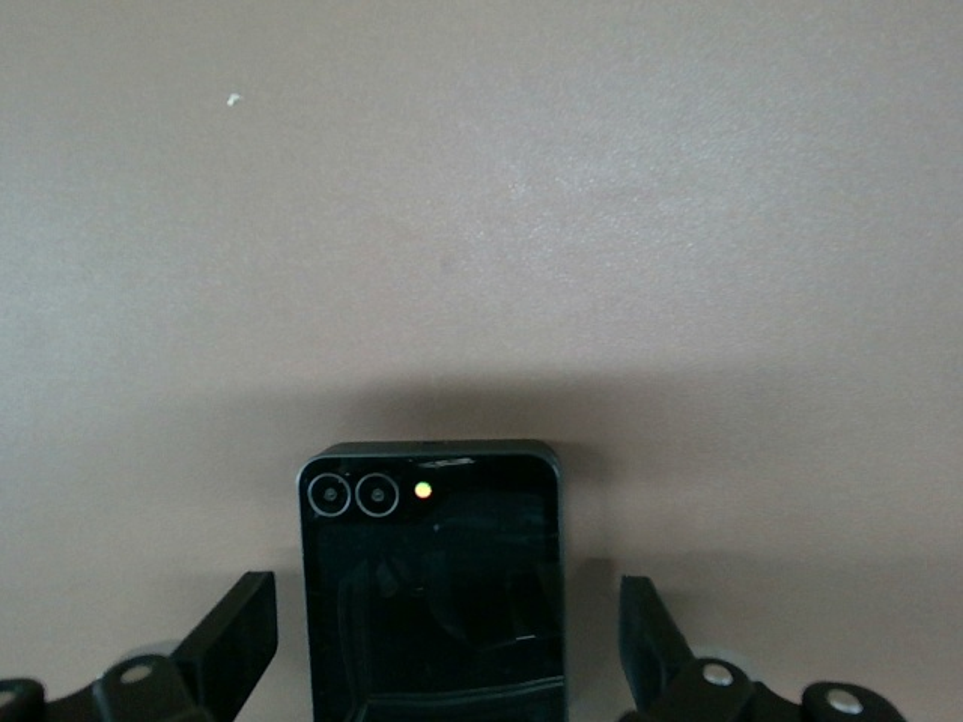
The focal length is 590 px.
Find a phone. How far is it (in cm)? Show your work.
Location: (432, 537)
Edges: (306, 584), (561, 580)
Apparent size = sqrt((561 - 306)^2 + (584 - 580)^2) = 255 px
Physical size ≈ 6.8 cm
Depth = focal length * physical size / apparent size = 590 * 6.8 / 255 = 15.7 cm
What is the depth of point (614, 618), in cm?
16.5
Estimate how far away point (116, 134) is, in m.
0.17
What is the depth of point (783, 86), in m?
0.15
